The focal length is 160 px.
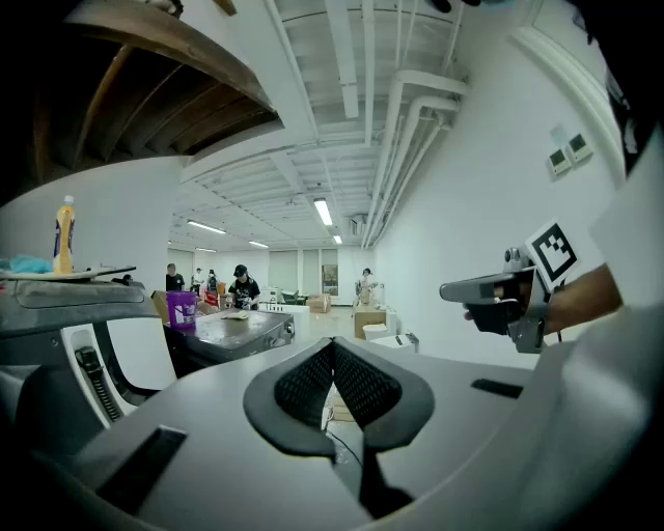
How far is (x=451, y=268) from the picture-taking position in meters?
1.202

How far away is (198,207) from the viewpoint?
2.795 meters

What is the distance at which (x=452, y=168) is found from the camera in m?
1.004

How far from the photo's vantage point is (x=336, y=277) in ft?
16.538

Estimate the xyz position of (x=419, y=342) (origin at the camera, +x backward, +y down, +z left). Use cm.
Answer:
(-175.9, 102.2, -113.8)

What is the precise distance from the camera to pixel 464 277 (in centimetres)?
101.7

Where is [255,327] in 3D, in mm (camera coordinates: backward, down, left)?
(-733, 326, 393)

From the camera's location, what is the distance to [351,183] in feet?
8.024

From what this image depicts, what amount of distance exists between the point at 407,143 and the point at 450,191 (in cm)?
58.6

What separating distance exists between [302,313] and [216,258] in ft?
13.772

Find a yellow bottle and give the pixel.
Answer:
(63,233)

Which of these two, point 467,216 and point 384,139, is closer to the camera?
point 467,216

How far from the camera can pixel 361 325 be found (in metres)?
3.076

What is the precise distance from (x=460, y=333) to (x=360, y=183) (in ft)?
8.145

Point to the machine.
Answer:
(104, 353)

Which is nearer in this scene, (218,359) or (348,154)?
(218,359)

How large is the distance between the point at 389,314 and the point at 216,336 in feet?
9.186

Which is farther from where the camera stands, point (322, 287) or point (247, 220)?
point (322, 287)

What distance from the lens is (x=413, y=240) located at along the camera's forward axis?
82.67 inches
